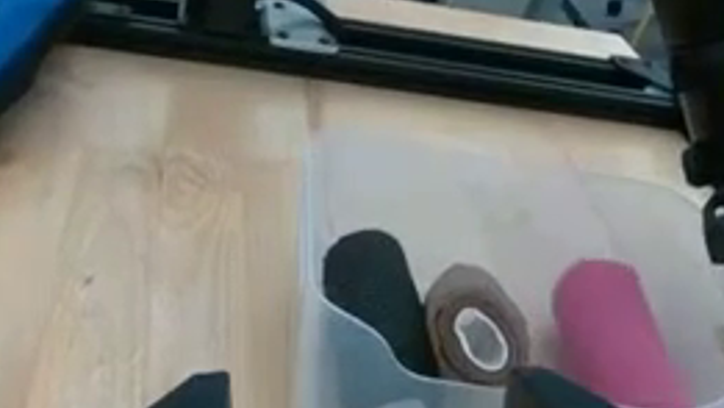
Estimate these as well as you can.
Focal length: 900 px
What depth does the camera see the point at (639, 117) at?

Its depth is about 708 mm.

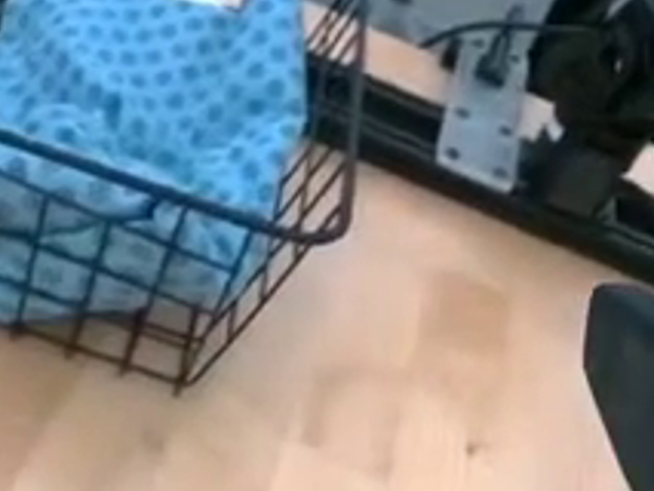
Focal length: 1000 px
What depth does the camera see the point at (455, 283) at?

Its depth is about 572 mm.

